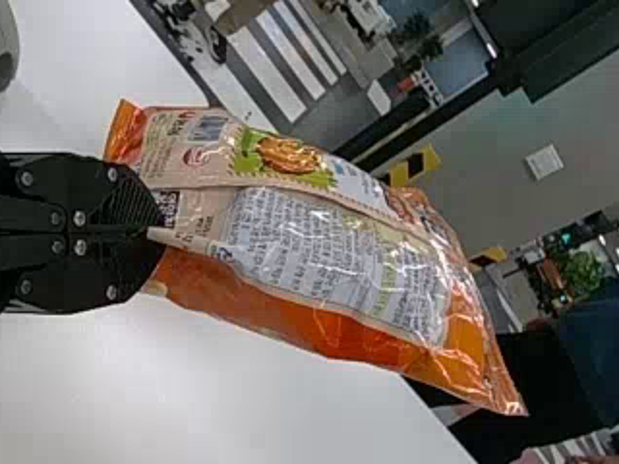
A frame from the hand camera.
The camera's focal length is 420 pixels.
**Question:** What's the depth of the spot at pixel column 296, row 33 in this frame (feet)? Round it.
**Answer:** 15 feet

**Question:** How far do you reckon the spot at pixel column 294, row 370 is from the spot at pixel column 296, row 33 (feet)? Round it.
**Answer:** 15 feet

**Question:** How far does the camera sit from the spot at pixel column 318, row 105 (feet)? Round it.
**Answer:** 13 feet

